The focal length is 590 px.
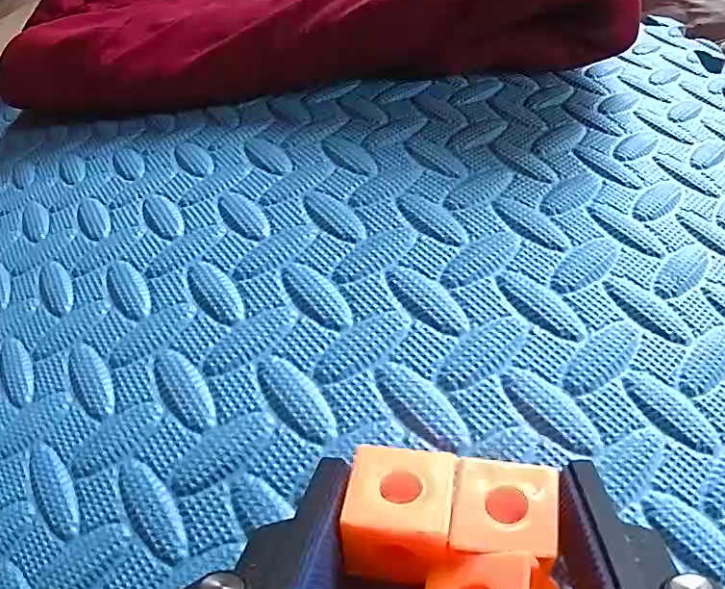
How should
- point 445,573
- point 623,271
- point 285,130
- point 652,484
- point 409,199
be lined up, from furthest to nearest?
point 285,130 > point 409,199 > point 623,271 > point 652,484 > point 445,573

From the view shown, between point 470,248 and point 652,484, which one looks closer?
point 652,484

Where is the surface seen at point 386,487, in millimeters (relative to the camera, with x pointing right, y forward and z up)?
(4, 108, -36)

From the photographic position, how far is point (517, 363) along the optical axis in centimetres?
14.7

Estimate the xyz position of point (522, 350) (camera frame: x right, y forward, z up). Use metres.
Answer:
(0.041, 0.149, -0.015)

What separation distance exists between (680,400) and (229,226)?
14.9 centimetres

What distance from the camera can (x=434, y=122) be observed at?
227 mm

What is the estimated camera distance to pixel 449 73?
0.248 m

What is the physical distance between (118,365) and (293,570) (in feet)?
0.326

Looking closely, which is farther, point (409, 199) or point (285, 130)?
point (285, 130)

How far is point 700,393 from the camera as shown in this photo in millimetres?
133

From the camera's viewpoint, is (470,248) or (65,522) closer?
(65,522)

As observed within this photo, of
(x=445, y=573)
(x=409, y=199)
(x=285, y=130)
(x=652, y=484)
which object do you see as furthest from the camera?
(x=285, y=130)

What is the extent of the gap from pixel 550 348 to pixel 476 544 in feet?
0.222

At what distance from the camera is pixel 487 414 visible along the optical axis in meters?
0.138

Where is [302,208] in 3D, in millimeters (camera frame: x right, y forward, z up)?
(-21, 197, 29)

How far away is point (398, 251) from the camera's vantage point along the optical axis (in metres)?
0.179

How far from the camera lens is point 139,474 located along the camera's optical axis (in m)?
0.135

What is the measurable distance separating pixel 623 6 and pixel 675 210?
0.304ft

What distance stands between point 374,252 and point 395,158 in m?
0.050

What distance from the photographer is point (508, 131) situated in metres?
0.219

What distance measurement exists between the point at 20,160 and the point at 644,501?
29.7cm

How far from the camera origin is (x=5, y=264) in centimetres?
20.0
